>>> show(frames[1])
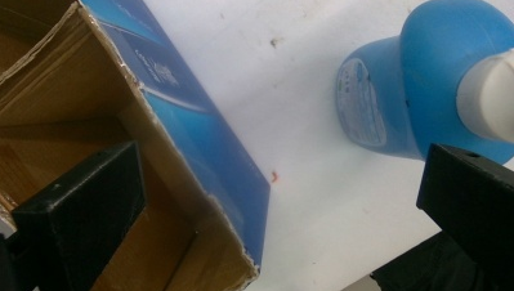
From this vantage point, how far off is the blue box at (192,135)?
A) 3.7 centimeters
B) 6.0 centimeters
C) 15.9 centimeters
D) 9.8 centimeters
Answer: C
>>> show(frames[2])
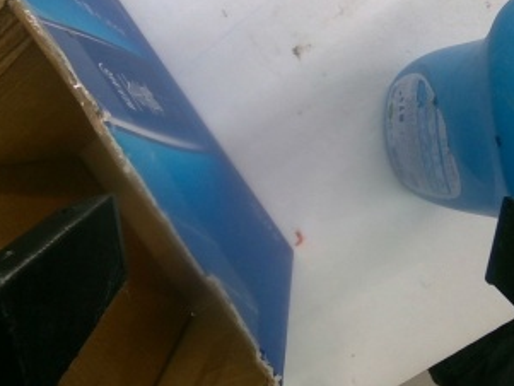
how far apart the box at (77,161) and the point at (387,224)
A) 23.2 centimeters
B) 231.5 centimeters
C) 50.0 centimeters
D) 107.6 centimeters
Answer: A
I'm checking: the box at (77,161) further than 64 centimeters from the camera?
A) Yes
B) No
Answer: B
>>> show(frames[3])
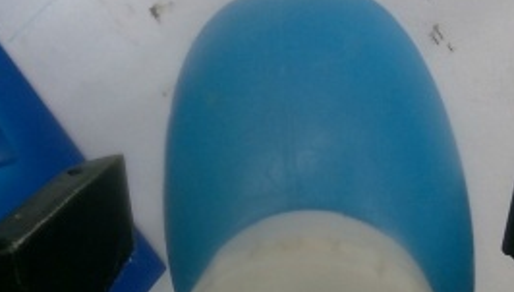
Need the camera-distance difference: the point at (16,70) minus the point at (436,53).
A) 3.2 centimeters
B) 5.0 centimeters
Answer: A
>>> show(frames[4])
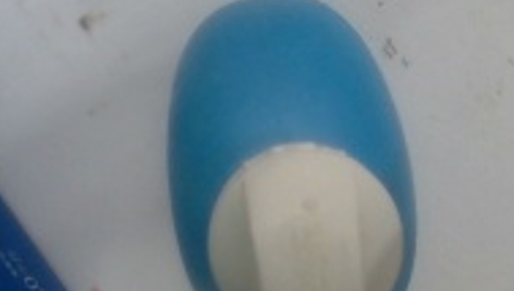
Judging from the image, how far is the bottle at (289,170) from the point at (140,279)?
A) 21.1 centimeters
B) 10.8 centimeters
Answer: A
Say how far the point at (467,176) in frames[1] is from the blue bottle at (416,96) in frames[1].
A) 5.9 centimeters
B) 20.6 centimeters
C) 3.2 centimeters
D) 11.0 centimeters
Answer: A
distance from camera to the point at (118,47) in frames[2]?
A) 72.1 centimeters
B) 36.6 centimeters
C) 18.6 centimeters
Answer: C
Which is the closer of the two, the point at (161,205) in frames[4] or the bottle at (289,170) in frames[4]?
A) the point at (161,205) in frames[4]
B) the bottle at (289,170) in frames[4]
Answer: B
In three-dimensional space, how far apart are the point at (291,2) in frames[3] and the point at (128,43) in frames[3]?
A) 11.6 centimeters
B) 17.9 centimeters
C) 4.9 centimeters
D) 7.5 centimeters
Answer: B
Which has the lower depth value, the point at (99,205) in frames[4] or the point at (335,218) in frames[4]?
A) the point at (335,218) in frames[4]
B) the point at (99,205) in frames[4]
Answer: A
